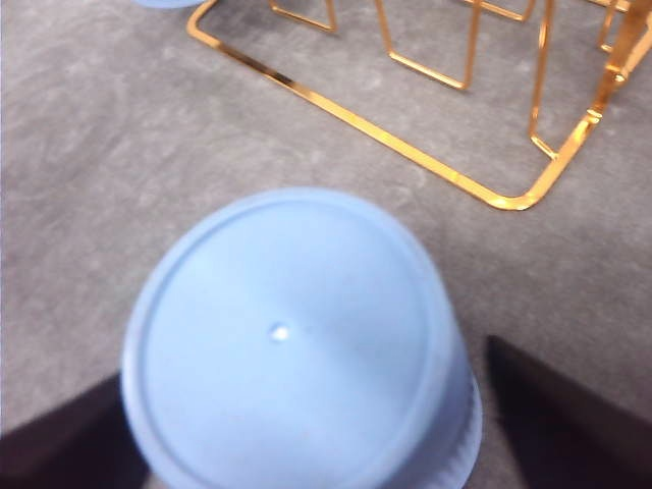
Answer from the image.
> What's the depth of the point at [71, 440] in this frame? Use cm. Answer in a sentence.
The range from the camera to the point at [71, 440] is 7.7 centimeters.
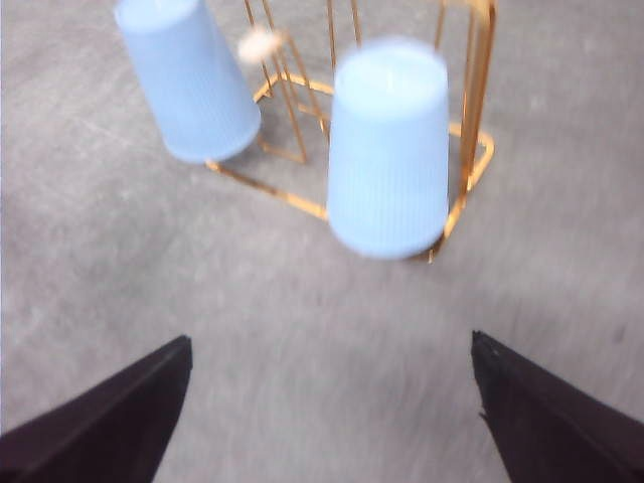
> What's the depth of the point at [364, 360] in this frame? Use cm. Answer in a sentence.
The range from the camera to the point at [364, 360] is 30.1 centimeters.
